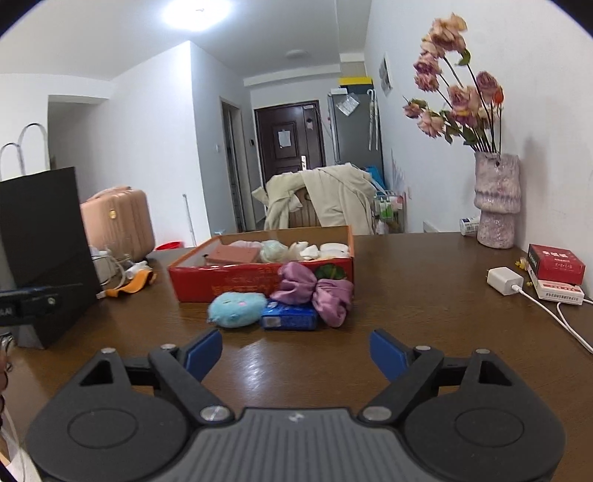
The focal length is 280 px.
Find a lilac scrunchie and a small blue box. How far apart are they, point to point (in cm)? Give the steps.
Lilac scrunchie: pixel (332, 295), depth ≈ 34.8 cm
Small blue box: pixel (278, 315), depth ≈ 35.7 cm
Offset in the image plane ≈ 7.4 cm
Depth offset = 35.7 − 34.8 = 0.9 cm
Distance = √(offset in the image plane² + depth offset²) = √(7.4² + 0.9²) = 7.5 cm
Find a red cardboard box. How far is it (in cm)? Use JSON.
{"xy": [196, 281], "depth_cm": 45.1}
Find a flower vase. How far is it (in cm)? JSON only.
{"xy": [497, 171], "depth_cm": 48.2}
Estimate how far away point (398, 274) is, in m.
0.488
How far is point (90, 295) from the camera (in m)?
0.497
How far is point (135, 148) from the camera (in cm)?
268.3
